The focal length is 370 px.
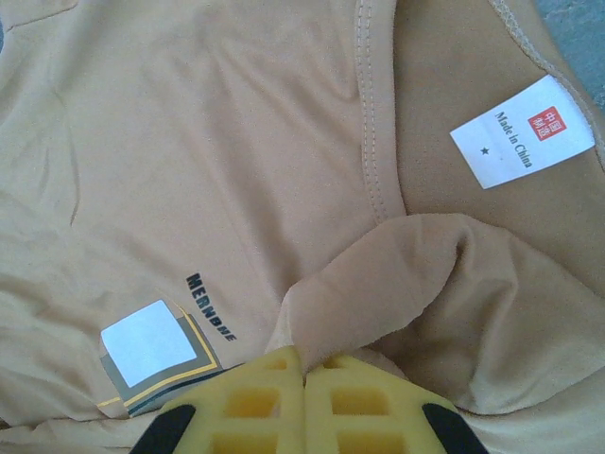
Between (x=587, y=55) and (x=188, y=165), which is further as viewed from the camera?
(x=188, y=165)

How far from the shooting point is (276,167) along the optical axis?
0.563 ft

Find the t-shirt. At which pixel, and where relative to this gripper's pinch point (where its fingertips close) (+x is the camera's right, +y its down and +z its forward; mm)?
[190, 142], offset (-59, -77, 94)

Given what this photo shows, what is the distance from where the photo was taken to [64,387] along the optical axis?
0.304 metres

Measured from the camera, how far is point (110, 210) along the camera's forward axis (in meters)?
0.226

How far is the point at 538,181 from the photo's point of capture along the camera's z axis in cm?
13.0

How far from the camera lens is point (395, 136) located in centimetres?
14.6

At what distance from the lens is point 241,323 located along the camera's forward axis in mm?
205

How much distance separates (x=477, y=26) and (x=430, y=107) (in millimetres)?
30

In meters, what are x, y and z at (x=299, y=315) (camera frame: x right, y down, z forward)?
(-0.002, 0.024, 0.096)

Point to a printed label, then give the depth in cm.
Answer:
(156, 351), 24.1 cm

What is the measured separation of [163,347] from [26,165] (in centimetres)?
15.4

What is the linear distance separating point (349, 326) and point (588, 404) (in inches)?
4.05

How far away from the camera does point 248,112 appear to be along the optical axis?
0.557 ft

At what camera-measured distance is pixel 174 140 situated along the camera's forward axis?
0.192 metres

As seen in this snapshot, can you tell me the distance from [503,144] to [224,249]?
5.44 inches

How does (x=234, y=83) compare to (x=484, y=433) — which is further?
(x=234, y=83)

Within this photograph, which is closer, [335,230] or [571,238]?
[571,238]

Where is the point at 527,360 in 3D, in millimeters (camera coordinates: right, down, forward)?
(80, 50, 133)
